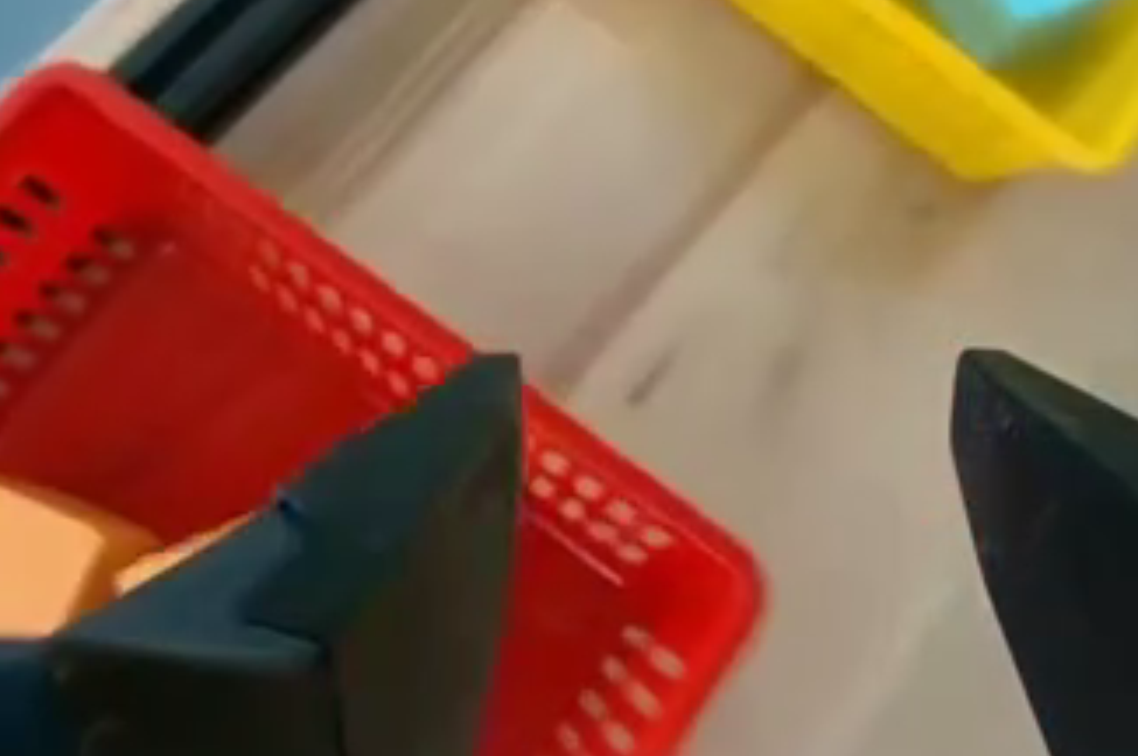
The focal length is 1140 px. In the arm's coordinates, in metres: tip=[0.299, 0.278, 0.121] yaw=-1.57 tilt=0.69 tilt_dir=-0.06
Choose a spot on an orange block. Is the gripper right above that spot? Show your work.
Orange block: at (15, 558)
Where the gripper would land: (687, 492)
Error right in the picture ≈ -0.114 m
Error up in the picture ≈ -0.010 m
Picture right, in the arm's axes = (cos(yaw), sin(yaw)) = (cos(-1.57), sin(-1.57)) = (0.001, -1.000)
Picture up, in the arm's axes = (-sin(yaw), cos(yaw)) = (1.000, 0.001)
Move = error right × picture right + error up × picture up = -0.114 × (0.001, -1.000) + (-0.010) × (1.000, 0.001) = (-0.010, 0.114) m
Goal = tip + move = (0.299, 0.278) + (-0.010, 0.114) = (0.289, 0.392) m
Length of the move = √((-0.010)² + 0.114²) = 0.114 m
Lined up (within 0.02 m)? 0.114 ≥ 0.02, so no
